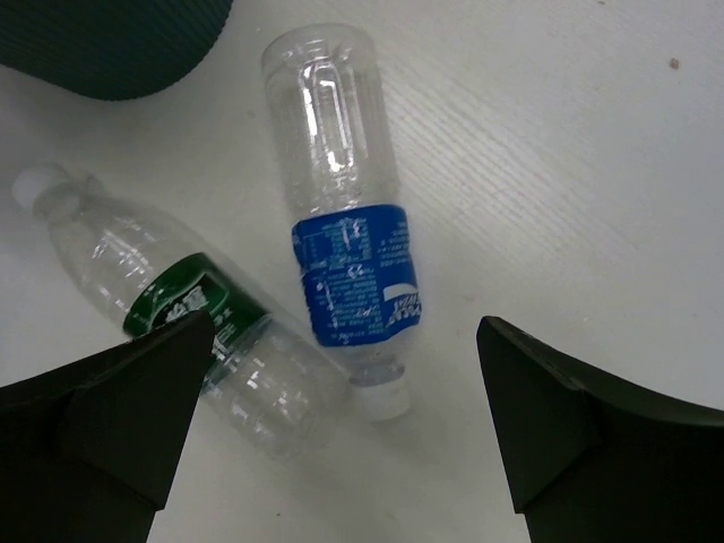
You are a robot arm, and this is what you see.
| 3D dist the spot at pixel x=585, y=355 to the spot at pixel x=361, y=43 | 22.5 centimeters |
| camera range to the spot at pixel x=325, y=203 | 23.0 centimeters |
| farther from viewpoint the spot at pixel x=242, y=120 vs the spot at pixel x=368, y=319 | the spot at pixel x=242, y=120 |
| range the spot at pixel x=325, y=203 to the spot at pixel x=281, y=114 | 5.6 centimeters |
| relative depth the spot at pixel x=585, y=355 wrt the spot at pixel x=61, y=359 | -4.2 centimeters |
